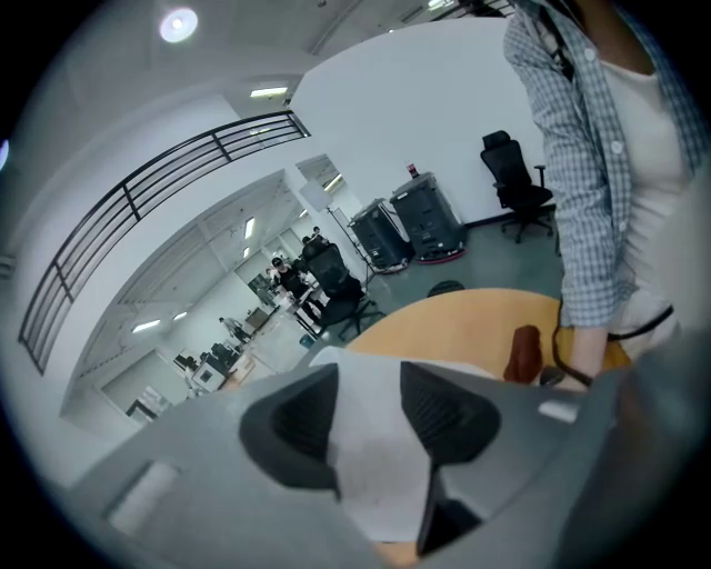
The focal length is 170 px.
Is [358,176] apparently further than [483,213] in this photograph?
Yes

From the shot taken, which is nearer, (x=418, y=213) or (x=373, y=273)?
(x=418, y=213)

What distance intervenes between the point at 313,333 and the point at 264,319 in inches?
119.34

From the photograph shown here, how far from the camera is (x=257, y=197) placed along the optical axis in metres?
2.549

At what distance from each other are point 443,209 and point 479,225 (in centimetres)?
70.0

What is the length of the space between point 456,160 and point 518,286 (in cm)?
160.8

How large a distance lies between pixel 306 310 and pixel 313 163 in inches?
102.49

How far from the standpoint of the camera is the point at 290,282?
2623mm

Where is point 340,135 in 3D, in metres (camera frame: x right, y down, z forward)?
(-0.329, -2.250, 2.045)

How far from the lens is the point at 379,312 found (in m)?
1.886

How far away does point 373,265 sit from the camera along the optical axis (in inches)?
106.62

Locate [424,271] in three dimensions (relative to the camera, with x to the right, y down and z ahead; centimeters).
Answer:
(78.9, -13.6, 202.1)

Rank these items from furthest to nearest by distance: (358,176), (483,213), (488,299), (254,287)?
1. (254,287)
2. (358,176)
3. (483,213)
4. (488,299)

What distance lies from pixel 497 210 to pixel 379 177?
1.709m

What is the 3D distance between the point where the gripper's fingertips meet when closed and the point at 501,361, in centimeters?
40.0

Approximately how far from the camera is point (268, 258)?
14.280 feet

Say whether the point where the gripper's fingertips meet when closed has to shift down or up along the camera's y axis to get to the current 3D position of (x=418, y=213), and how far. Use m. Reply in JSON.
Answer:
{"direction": "up", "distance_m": 0.858}

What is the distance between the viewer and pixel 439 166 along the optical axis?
69.01 inches

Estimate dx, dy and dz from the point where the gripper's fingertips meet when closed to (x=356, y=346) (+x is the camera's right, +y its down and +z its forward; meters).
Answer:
(-0.033, 0.215, 0.567)

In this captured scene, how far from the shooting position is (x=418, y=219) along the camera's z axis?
186.8 centimetres

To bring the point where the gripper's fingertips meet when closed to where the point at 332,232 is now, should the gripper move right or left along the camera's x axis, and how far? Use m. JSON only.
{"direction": "left", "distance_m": 0.446}

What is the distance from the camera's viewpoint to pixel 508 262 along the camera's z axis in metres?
1.308

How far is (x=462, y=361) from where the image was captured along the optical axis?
1.223ft

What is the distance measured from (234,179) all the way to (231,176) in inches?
2.70

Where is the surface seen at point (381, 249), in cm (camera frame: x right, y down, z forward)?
(28.5, -48.2, 239.5)

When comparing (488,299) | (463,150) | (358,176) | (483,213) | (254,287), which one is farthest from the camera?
(254,287)

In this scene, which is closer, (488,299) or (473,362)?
(473,362)
